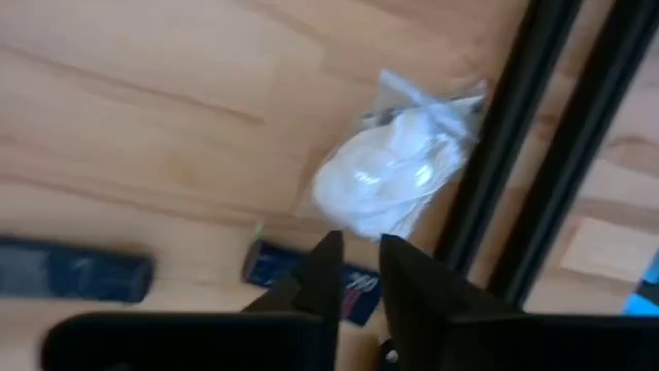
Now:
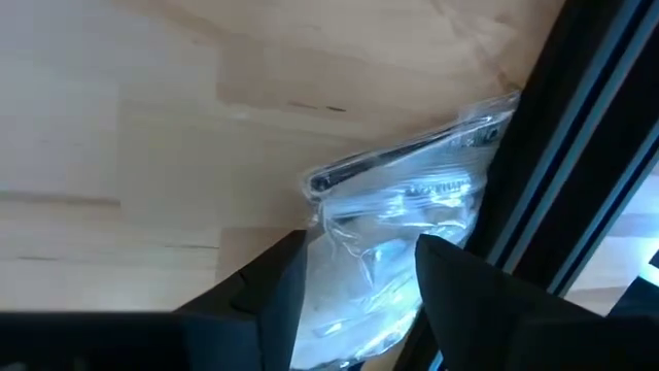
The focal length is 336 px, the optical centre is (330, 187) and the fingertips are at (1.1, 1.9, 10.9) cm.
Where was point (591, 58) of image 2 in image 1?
[529, 71]
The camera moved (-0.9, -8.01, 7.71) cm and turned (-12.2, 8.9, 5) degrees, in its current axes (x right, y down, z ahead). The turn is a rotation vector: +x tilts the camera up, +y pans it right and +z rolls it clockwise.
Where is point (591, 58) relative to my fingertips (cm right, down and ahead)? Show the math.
In image 1: (529, 71)
Lens distortion: small
Without the rotation = (529, 71) rotated by (12.2, -8.9, -5) degrees = (466, -20)
Disparity in x = 466 - 591 = -125 px
Pixels from centre = 466 - 330 = 136 px
Depth = (focal length × move right - pixels from centre × move ahead) / disparity = (336 × (-0.9) - 136 × 7.71) / (-125) = (-302.4 - 1048.56) / (-125) = -1350.96 / (-125) = 10.8 cm
Right of the camera = (x - centre x) × depth / focal length = (591 - 330) × 10.8 / 336 = 8.4 cm
Down from the camera = (y - centre y) × depth / focal length = (58 - 187) × 10.8 / 336 = -4.1 cm
Offset = (right, down, depth) - fingertips = (8.4, -4.1, 10.8) - (1.1, 1.9, 10.9) = (7.3, -6.0, -0.1) cm
Between the fingers? no
